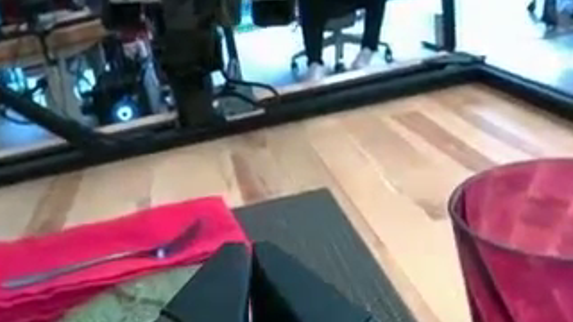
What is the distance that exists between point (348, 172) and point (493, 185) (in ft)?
1.005

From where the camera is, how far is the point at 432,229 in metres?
0.465

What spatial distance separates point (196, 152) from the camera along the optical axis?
0.722 metres

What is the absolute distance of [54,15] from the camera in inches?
92.62

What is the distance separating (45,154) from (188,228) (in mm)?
378

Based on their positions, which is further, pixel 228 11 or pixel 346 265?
pixel 228 11

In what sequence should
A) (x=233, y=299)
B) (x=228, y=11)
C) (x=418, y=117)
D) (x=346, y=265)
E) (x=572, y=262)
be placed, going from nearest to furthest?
1. (x=233, y=299)
2. (x=572, y=262)
3. (x=346, y=265)
4. (x=228, y=11)
5. (x=418, y=117)

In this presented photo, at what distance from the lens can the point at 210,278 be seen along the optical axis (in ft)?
0.284

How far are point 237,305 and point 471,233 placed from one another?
0.184 meters

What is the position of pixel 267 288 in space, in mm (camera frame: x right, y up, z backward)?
(-3, -19, -86)

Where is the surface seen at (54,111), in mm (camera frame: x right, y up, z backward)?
(-309, 66, -741)

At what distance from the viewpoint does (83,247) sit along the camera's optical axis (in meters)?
0.471

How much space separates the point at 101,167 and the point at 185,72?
0.541 ft

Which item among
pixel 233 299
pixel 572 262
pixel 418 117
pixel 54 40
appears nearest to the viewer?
pixel 233 299

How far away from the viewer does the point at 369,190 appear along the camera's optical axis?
1.793 ft

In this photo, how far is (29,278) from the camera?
436mm

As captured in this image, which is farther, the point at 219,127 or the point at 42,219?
the point at 219,127

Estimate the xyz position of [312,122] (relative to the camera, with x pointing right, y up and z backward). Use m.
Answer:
(0.030, 0.049, -0.761)

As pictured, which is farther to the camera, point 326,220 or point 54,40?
point 54,40

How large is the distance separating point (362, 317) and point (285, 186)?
511 millimetres

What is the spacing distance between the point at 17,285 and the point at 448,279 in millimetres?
318

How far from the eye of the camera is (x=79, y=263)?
17.60 inches

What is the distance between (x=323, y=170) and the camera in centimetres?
60.5
